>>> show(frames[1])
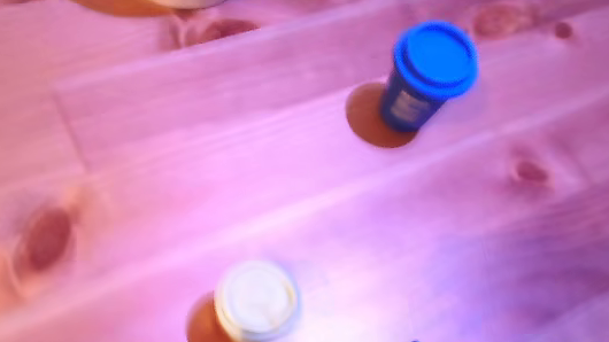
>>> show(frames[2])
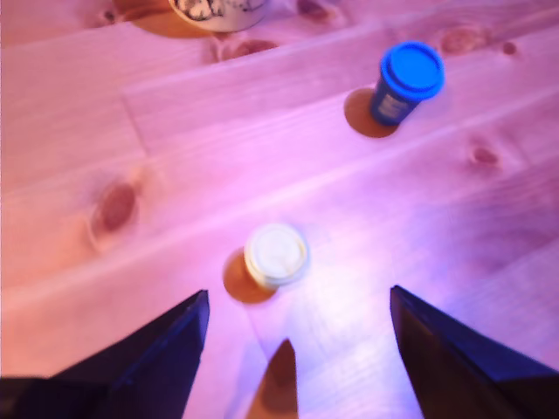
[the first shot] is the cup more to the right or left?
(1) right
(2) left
(1) right

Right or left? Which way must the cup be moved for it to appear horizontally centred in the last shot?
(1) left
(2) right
(1) left

